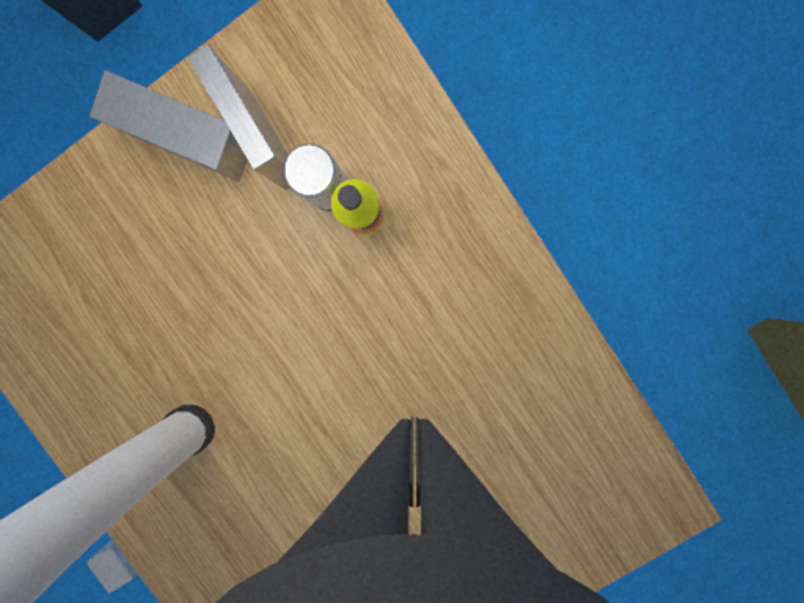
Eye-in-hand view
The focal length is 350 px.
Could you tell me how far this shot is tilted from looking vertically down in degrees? 5
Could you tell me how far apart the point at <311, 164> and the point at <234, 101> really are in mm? 128
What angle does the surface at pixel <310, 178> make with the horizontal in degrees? 0
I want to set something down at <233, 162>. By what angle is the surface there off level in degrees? 90
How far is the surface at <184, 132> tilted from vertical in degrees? 90
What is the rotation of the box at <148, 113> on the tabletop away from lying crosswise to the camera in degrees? 23
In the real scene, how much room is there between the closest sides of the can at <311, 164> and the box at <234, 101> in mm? 10
